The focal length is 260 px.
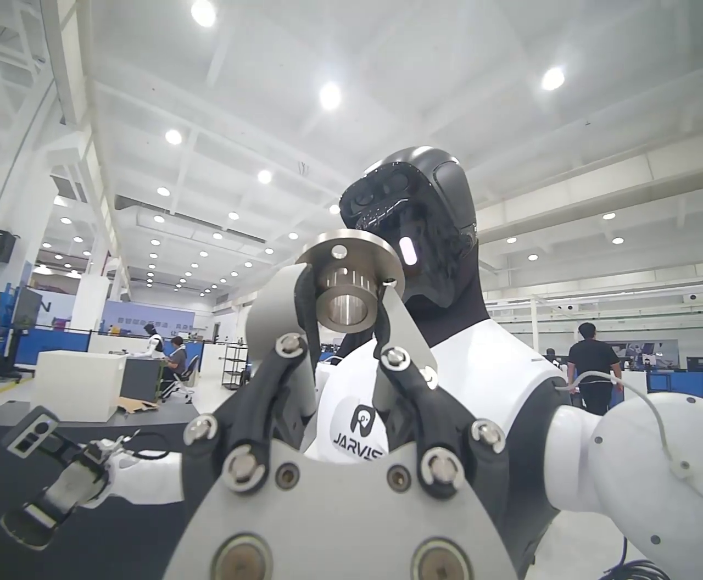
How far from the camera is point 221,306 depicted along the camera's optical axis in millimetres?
7224

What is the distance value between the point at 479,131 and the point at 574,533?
451.3 centimetres

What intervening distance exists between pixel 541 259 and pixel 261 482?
25.413ft

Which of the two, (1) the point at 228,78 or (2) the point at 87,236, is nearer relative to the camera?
(1) the point at 228,78

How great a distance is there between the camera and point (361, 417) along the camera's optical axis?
28.5cm

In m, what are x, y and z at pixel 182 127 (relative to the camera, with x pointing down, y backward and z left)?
(-2.653, -4.040, 2.567)

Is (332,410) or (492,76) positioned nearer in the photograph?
(332,410)

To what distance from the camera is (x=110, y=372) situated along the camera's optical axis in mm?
969

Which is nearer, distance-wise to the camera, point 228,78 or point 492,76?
point 492,76

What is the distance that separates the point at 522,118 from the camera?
3.422 m

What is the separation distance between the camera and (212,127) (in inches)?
158.61

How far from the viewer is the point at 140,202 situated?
19.558 feet

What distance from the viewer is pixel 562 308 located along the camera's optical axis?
623.5 centimetres

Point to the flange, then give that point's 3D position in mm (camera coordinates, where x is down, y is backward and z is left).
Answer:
[352,248], at (-21, -122, -5)

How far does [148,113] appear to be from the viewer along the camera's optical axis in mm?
3869

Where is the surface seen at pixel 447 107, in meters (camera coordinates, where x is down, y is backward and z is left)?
(-2.542, -3.476, -1.442)

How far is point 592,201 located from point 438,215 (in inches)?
206.93

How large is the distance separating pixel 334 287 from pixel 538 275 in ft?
25.511
